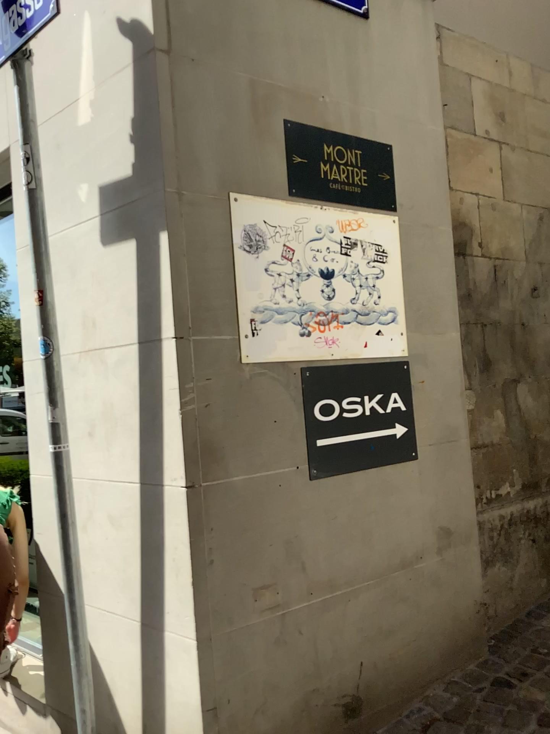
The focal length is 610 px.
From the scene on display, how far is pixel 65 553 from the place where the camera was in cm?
224

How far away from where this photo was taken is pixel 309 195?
2.23 metres

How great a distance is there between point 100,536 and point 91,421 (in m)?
0.41

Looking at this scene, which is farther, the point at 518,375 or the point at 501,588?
the point at 518,375

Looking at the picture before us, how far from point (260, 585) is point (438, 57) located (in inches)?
98.1

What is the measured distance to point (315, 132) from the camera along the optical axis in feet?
7.45

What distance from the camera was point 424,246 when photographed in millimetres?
2588

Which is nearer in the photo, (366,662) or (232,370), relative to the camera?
(232,370)

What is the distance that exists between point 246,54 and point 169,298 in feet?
3.01

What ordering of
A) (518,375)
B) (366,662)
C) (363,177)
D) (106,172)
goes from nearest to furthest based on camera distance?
(106,172) < (366,662) < (363,177) < (518,375)

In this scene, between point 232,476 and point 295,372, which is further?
point 295,372

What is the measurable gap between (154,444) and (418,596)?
4.12 ft

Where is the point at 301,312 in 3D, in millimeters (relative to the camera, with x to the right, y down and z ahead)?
(88, -186, 2164)

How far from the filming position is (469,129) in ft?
9.80

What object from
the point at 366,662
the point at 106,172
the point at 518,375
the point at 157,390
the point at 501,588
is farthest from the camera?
the point at 518,375

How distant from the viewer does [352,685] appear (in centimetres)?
219

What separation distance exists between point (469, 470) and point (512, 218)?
137 cm

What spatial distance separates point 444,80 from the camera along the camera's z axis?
292 centimetres

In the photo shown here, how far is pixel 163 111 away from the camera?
6.31 feet

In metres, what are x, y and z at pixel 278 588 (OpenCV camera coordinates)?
(0.01, 0.74, 2.03)

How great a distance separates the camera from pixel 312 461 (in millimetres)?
2150

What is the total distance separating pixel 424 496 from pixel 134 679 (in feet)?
4.18

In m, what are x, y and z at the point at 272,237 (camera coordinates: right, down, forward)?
(-0.01, -0.44, 2.11)
